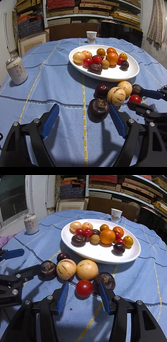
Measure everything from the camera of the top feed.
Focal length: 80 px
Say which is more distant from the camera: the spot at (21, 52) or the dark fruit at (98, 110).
the spot at (21, 52)

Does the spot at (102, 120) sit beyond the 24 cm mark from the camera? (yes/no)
no

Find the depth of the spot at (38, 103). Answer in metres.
0.161 m

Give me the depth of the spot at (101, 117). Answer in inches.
5.1 in

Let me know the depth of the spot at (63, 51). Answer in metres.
0.383 m

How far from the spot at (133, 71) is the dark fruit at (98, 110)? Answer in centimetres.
19.0 cm

